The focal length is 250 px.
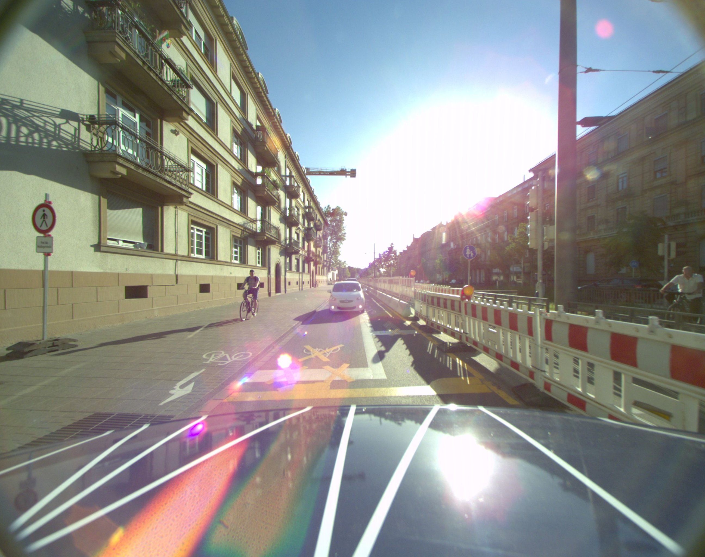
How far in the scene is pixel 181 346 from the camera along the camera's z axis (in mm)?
5878

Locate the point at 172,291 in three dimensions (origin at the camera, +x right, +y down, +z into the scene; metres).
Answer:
(-7.04, 0.41, 9.62)

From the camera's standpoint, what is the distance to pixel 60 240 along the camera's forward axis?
599 centimetres

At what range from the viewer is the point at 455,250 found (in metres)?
67.3

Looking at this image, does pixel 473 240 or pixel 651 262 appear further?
pixel 473 240

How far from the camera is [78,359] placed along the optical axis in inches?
188

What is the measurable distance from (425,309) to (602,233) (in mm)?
33716

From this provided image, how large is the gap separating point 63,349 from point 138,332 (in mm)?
2239

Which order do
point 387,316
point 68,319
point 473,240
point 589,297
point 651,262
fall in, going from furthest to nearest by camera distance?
point 473,240 > point 651,262 > point 589,297 > point 387,316 > point 68,319

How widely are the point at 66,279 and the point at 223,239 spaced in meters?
7.59

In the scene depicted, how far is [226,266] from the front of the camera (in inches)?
535

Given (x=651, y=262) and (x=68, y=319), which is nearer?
(x=68, y=319)

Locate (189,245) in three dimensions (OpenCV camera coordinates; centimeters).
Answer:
(-709, -155, 1064)

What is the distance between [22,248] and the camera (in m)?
5.31

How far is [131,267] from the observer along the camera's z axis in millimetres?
7910

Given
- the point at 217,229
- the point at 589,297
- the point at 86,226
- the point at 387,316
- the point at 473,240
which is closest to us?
the point at 86,226

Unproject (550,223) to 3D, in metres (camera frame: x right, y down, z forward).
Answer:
(5.43, -1.59, 6.86)

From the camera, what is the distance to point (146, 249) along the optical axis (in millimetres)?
8692

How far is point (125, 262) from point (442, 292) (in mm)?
11940

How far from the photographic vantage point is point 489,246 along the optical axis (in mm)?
53113

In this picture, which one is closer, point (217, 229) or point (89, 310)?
point (89, 310)

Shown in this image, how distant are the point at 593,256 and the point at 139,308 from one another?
140 ft

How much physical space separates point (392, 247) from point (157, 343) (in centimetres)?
2745
